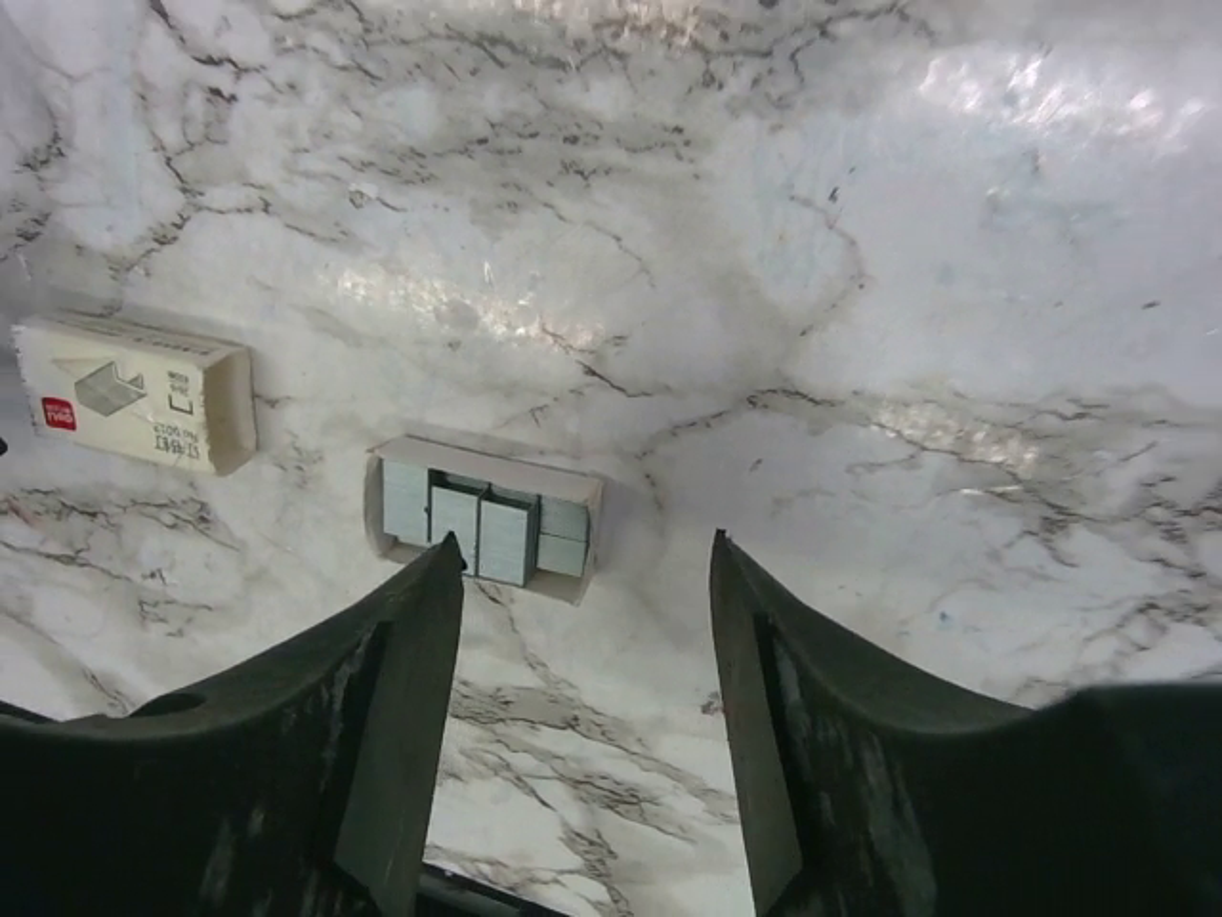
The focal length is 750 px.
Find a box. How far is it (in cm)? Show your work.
Location: (121, 386)
Endpoints: (22, 366), (253, 415)
Apparent size = √((253 - 22)² + (415 - 366)²) = 236 px
True size ≈ 5.8 cm
Distance = focal length · true size / apparent size = 750 · 5.8 / 236 = 18.4 cm
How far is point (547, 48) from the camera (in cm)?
14.8
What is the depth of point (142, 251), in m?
0.186
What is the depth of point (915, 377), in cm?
15.8
